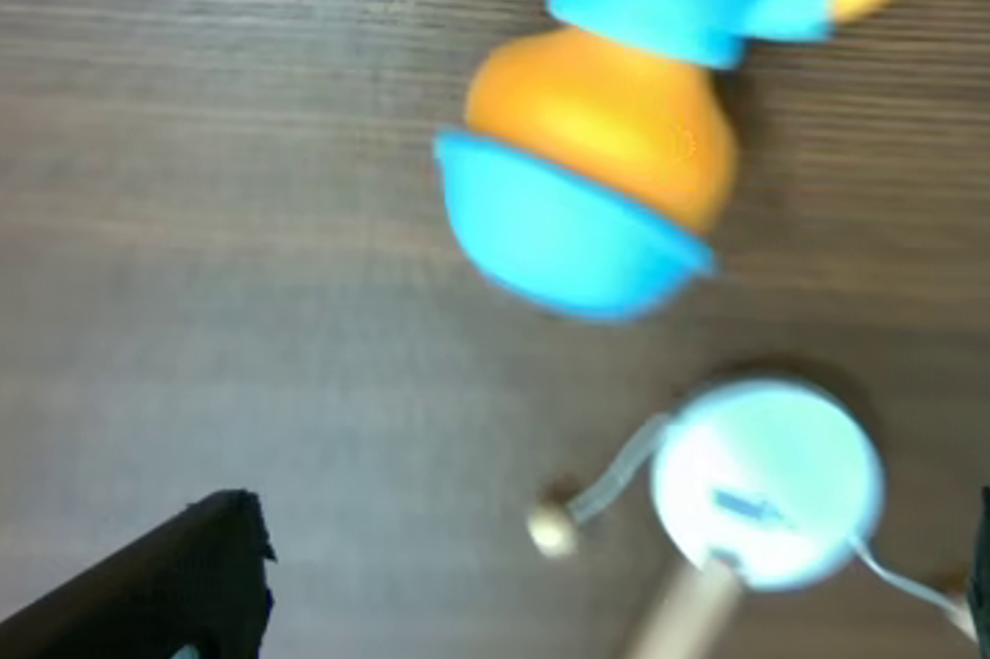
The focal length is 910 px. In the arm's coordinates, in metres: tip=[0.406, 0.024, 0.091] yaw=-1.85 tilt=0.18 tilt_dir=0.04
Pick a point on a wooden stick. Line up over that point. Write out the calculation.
Wooden stick: pixel (688, 618)
Where the gripper would land: (640, 306)
Error right in the image ≈ 0.011 m
Error up in the image ≈ -0.088 m
Image right, in the arm's axes = (cos(yaw), sin(yaw)) = (cos(-1.85), sin(-1.85)) = (-0.276, -0.961)
Image up, in the arm's axes = (-sin(yaw), cos(yaw)) = (0.961, -0.276)
Move = error right × image right + error up × image up = 0.011 × (-0.276, -0.961) + (-0.088) × (0.961, -0.276) = (-0.088, 0.014) m
New position = tip + move = (0.406, 0.024) + (-0.088, 0.014) = (0.318, 0.038) m
Length of the move = √((-0.088)² + 0.014²) = 0.089 m
Lined up before the move (within 0.02 m)? 0.089 ≥ 0.02, so no
